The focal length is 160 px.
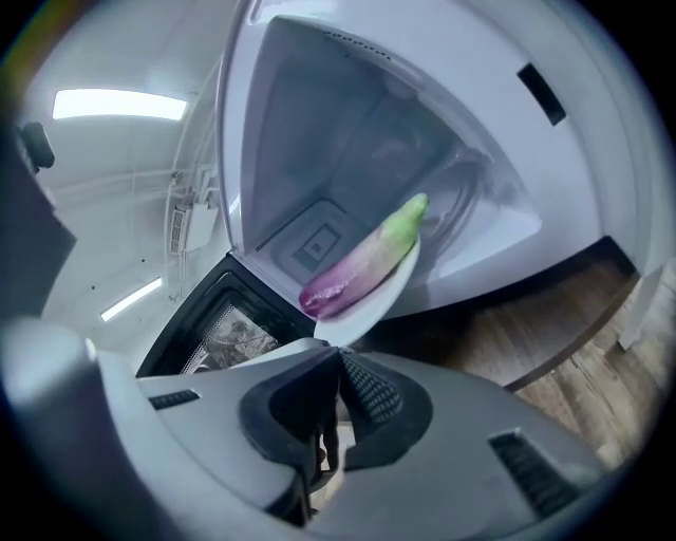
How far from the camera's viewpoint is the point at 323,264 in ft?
1.111

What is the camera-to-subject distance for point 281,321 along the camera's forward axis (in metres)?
0.248

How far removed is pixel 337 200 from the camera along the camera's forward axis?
1.265 feet

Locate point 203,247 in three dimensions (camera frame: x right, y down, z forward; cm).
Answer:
(-290.6, -40.8, 280.5)

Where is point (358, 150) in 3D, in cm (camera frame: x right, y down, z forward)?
(4.0, -23.8, 28.3)

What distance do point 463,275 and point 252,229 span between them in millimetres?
244

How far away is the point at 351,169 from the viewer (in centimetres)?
32.0

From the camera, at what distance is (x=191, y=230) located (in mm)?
2083

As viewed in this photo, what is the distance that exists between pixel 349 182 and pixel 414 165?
0.148 meters

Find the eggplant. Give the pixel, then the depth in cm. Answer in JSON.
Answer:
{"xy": [363, 264], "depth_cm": 13.2}

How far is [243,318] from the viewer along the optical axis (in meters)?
0.235

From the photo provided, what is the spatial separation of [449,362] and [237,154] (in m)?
0.232

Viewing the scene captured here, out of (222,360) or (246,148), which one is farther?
(222,360)

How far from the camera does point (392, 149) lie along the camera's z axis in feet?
0.855

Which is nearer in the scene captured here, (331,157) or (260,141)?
(260,141)

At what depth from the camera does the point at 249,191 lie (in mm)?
145

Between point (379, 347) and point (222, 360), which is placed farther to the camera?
point (222, 360)

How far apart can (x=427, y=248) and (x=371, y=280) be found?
0.059 metres
